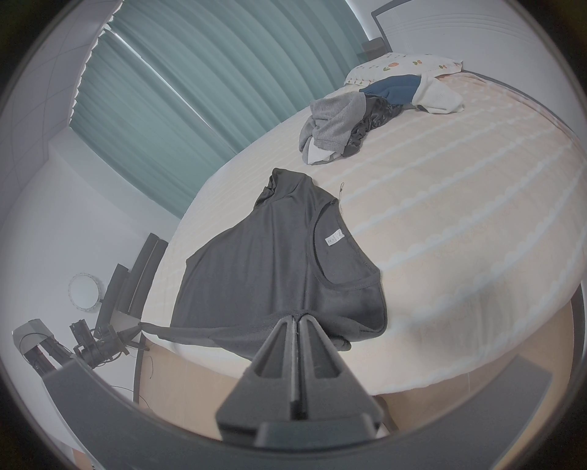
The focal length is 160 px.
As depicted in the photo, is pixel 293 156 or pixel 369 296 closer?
pixel 369 296

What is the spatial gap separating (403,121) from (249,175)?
2.090 feet

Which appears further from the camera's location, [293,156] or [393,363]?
[293,156]

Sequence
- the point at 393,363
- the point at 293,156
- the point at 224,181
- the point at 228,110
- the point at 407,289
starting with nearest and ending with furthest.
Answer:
the point at 393,363 < the point at 407,289 < the point at 293,156 < the point at 224,181 < the point at 228,110

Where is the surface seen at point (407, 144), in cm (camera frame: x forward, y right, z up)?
(27.8, 25.9, 20.1)

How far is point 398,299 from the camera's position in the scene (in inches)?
6.36

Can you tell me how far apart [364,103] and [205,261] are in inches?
26.20

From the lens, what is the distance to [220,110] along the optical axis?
1229 mm

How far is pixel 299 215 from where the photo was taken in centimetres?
34.0

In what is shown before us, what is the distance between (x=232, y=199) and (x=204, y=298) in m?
0.428

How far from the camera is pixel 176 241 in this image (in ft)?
2.890

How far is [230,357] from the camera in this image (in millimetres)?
254

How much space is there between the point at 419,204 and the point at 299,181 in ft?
0.912

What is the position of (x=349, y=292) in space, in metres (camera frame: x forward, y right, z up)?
(0.200, 0.076, -0.079)

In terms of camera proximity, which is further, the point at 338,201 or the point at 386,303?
the point at 338,201

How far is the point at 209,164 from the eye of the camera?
170.0 centimetres

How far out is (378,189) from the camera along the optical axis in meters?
0.265

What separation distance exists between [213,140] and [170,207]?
57.66 inches

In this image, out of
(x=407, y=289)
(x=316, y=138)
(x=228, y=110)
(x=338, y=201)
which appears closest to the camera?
(x=407, y=289)

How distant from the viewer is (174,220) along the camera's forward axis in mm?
2253

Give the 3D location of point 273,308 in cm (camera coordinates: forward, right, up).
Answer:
(25.0, -3.2, -12.5)

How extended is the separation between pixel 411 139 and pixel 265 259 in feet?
1.414

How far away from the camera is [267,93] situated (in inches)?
45.17
